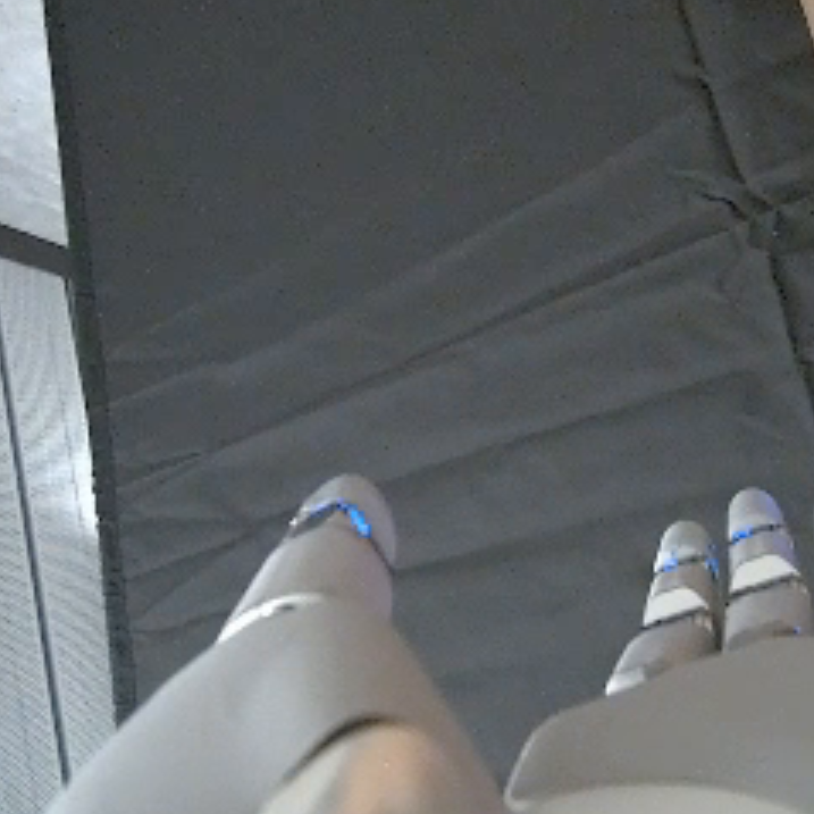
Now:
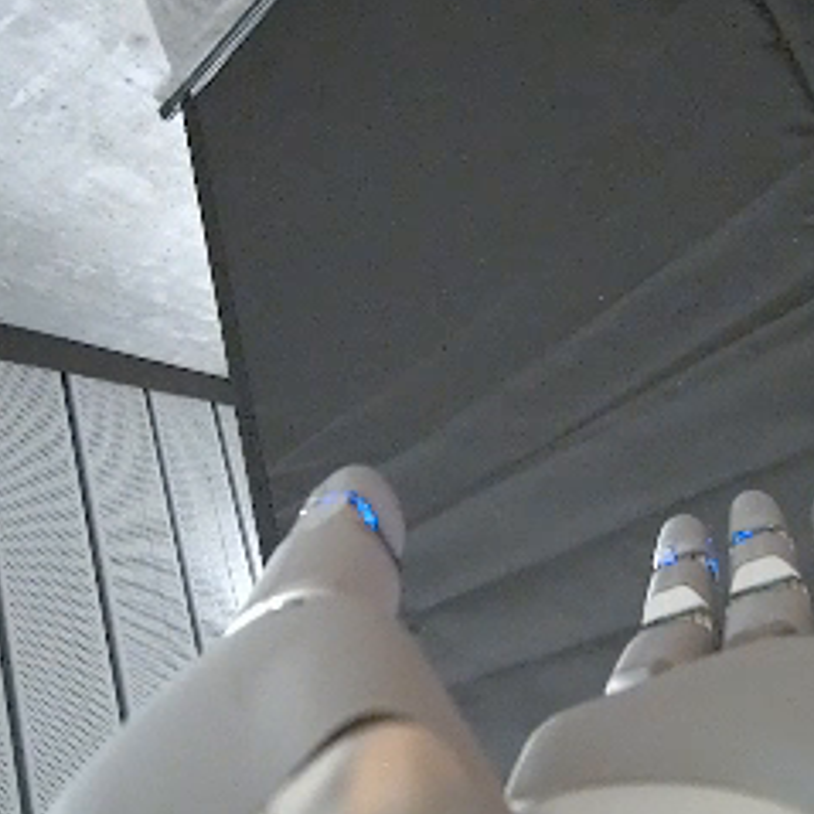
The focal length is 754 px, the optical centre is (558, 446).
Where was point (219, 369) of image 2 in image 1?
[63, 240]
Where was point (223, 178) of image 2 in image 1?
[78, 27]
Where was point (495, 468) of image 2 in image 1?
[347, 381]
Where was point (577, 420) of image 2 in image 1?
[434, 342]
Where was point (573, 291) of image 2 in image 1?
[444, 209]
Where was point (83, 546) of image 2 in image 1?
out of view
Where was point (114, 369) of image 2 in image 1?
out of view
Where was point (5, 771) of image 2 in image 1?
out of view
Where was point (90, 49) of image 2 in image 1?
out of view
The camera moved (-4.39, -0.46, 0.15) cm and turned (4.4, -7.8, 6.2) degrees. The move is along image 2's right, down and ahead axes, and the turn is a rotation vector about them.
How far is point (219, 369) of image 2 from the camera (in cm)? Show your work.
Match in image 1: (63, 240)
Lens distortion: small, but non-square pixels can throw off triangulation
Depth ~ 197.9 cm
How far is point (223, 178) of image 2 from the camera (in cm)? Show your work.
Match in image 1: (78, 27)
Lens distortion: small, but non-square pixels can throw off triangulation
Depth ~ 107.7 cm
